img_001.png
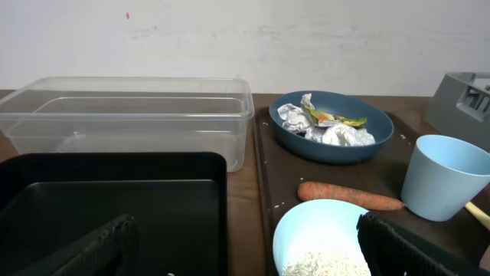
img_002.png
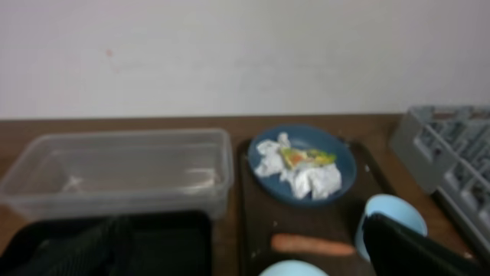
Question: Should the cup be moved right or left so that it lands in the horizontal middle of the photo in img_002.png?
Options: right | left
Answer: left

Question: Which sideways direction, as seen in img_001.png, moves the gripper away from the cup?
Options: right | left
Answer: left

